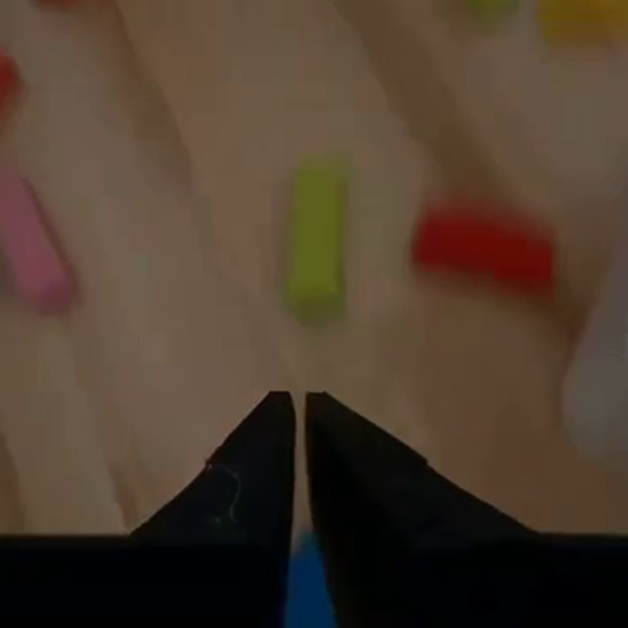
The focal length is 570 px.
Operator: Measure how far the green bar at pixel [316, 236] is from the gripper's fingertips. In centimeters, please.
Robot: 16.4 centimeters
